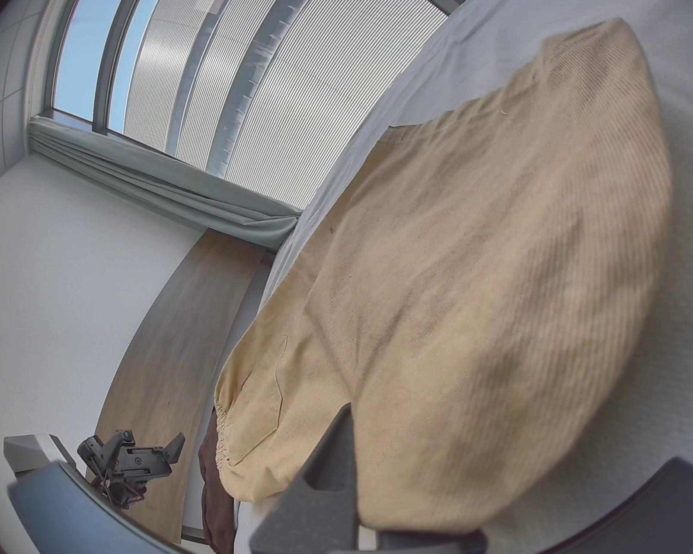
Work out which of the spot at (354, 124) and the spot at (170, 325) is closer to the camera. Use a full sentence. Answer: Measured from the camera, the closer of the spot at (354, 124) and the spot at (170, 325) is the spot at (170, 325).
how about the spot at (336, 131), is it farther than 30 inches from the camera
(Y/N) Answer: Y.
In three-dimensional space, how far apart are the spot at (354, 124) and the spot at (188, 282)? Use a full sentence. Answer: The spot at (354, 124) and the spot at (188, 282) are 44.0 inches apart.
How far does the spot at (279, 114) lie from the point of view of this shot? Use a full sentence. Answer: Measured from the camera, the spot at (279, 114) is 36.8 inches away.
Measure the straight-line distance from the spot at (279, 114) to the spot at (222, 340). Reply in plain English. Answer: Straight-line distance, the spot at (279, 114) to the spot at (222, 340): 42.7 inches.
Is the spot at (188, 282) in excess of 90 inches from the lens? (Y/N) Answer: N.
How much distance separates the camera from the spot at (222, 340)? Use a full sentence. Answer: The z-distance from the camera to the spot at (222, 340) is 36.2 inches.
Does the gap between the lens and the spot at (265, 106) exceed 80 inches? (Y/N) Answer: N.
